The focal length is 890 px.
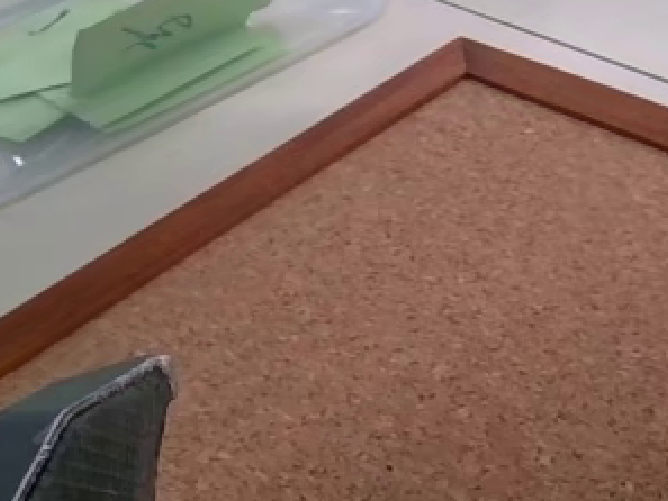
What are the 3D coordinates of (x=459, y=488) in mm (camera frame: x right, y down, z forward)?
(25, 48, 173)

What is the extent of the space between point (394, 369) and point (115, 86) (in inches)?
5.86

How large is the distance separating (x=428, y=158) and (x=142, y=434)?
190 millimetres

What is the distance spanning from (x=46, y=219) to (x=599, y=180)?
162mm

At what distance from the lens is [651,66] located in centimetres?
29.9

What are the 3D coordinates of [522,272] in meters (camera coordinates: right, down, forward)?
(0.047, 0.006, 0.218)

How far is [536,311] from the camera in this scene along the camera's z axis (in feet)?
0.677

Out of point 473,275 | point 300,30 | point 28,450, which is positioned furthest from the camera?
point 300,30

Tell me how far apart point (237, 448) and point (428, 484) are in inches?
1.68

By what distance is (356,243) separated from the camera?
0.241 meters

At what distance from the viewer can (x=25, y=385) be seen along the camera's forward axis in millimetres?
215

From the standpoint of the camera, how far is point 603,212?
0.759 ft

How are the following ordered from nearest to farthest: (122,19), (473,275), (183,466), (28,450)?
(28,450)
(183,466)
(473,275)
(122,19)

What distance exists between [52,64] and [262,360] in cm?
13.4

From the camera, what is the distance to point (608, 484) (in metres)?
0.164

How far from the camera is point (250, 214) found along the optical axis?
10.08 inches

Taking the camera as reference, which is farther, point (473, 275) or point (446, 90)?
point (446, 90)

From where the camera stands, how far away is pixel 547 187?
24.5cm

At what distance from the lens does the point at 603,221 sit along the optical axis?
0.228m

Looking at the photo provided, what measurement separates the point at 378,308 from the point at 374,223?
1.38 inches

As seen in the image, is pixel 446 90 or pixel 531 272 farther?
pixel 446 90

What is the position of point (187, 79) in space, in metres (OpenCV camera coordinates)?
(-0.047, -0.056, 0.305)

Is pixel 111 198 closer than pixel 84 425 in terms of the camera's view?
No
